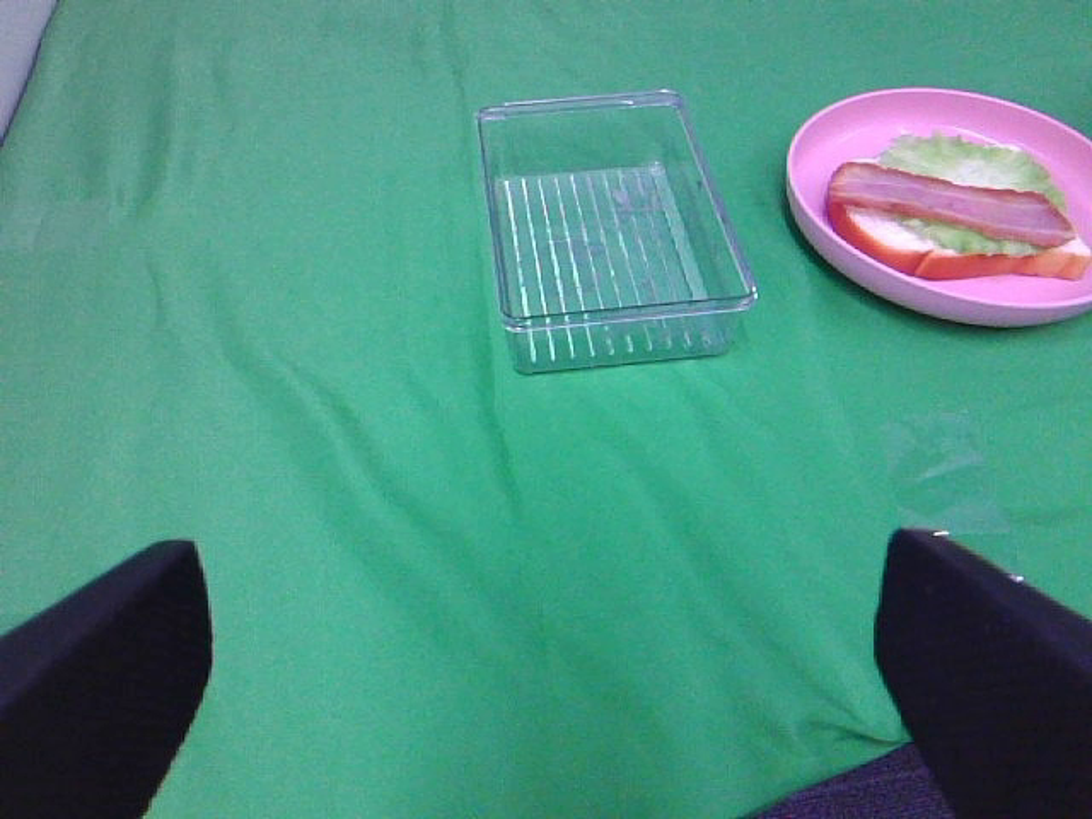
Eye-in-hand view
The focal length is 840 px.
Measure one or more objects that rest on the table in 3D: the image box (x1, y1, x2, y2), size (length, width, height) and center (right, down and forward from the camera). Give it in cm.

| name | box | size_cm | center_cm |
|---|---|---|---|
| clear plastic container | [476, 90, 758, 374] | [19.2, 13.2, 4.9] | [3.3, -11.0, 49.9] |

